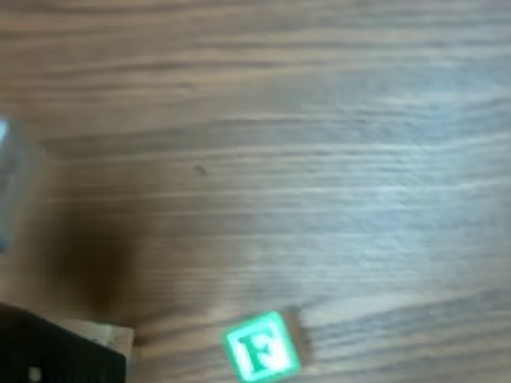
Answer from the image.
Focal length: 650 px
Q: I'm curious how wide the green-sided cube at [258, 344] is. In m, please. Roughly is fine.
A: ~0.03m
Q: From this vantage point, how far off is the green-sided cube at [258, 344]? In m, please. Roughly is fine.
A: ~0.30m
